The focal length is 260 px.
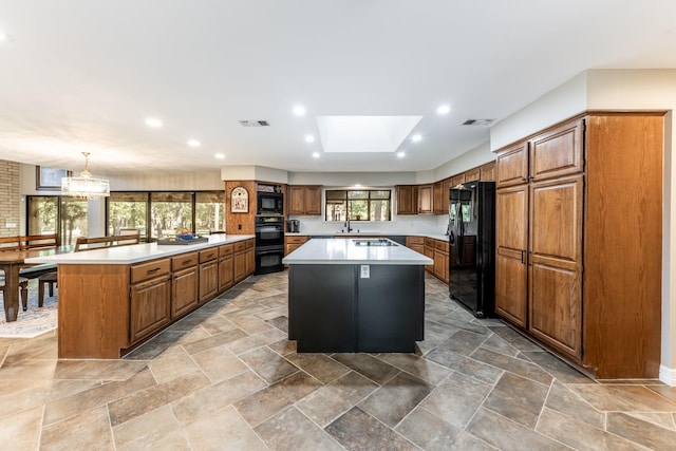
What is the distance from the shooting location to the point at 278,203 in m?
6.09

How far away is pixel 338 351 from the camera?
2.41 metres

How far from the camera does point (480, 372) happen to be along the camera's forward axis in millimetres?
2102

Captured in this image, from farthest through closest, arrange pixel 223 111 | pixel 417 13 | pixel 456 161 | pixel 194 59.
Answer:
pixel 456 161 → pixel 223 111 → pixel 194 59 → pixel 417 13

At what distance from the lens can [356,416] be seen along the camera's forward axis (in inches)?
63.7

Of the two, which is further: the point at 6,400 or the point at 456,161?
the point at 456,161

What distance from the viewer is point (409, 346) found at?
2410mm

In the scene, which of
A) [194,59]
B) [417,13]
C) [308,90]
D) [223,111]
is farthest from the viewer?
[223,111]

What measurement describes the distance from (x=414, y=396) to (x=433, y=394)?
0.46 ft

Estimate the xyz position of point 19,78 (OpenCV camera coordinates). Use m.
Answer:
(-2.66, -1.22, 2.17)

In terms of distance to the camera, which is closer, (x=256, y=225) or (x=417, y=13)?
(x=417, y=13)

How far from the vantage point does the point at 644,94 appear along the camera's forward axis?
2.02m

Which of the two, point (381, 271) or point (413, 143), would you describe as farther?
point (413, 143)

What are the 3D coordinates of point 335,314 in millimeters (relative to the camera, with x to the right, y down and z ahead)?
(-24, 819, 2402)

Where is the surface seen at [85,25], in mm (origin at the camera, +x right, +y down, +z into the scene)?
(-1545, -1219, 1590)

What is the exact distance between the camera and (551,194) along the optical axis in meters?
2.36

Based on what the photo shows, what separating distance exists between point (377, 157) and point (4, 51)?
446 cm

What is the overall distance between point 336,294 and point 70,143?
4799 millimetres

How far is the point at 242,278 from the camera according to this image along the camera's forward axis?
5039 millimetres

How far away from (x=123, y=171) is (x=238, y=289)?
16.0ft

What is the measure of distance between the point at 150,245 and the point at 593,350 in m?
4.65

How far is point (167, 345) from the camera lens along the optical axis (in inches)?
98.9

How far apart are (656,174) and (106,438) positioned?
161 inches
